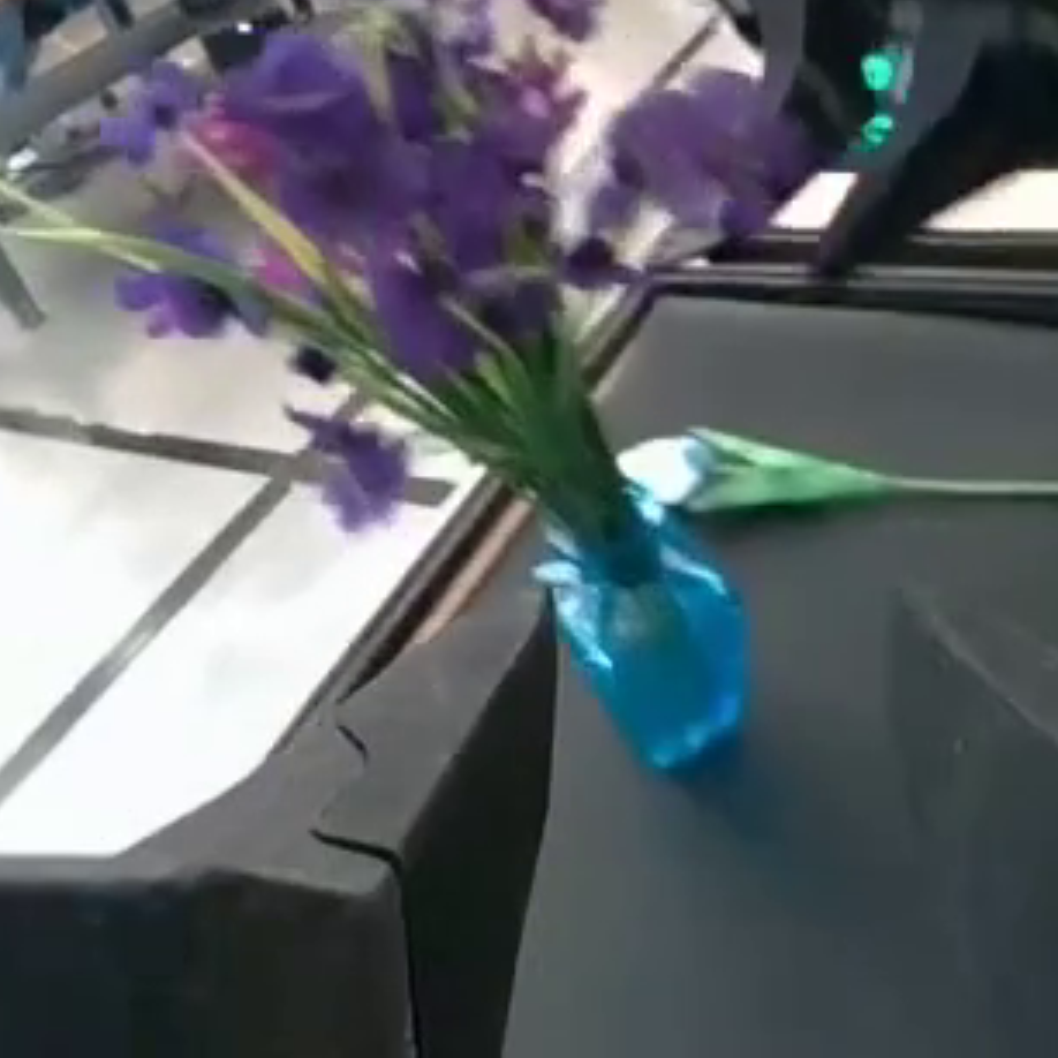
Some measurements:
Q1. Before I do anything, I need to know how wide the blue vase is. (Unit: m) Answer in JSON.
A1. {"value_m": 0.067}

